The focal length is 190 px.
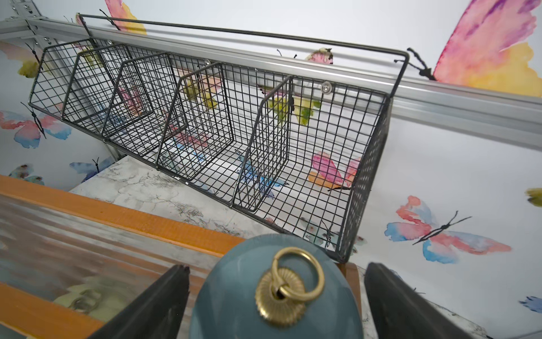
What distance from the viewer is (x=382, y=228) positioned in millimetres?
360

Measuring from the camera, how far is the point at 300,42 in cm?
24.8

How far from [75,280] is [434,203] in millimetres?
438

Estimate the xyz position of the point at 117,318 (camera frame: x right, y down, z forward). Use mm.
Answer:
(-50, 46, 62)

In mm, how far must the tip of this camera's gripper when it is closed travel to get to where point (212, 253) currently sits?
104

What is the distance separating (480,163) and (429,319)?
0.900ft

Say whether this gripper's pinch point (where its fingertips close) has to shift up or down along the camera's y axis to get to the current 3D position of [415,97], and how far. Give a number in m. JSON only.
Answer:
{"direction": "up", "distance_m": 0.118}

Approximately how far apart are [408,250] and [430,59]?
1.031ft

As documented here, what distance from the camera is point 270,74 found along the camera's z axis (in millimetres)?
255

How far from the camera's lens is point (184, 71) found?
0.33 m

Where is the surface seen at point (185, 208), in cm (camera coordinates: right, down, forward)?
(-25.6, 11.1, 55.8)

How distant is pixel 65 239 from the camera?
18.9 cm

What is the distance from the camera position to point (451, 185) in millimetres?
263

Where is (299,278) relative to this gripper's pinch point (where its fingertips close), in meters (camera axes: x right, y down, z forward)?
(0.011, -0.006, -0.013)

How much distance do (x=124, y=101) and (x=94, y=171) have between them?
16.98 inches

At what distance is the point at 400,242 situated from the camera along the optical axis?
0.36 meters

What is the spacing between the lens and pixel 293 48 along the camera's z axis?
10.03 inches

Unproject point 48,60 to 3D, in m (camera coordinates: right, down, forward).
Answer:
(-0.613, -0.275, 0.517)

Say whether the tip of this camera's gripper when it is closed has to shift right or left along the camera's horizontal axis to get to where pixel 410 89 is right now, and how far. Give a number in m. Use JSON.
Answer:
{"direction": "right", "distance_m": 0.139}

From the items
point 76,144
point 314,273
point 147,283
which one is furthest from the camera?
point 76,144

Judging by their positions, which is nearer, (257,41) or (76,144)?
(257,41)

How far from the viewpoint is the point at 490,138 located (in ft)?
0.71

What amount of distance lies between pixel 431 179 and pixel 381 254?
20.1 cm

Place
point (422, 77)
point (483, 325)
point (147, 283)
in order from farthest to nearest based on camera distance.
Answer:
point (483, 325) → point (422, 77) → point (147, 283)

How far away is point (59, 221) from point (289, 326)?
0.878ft

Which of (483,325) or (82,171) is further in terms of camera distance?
(82,171)

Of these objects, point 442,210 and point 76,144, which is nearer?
point 442,210
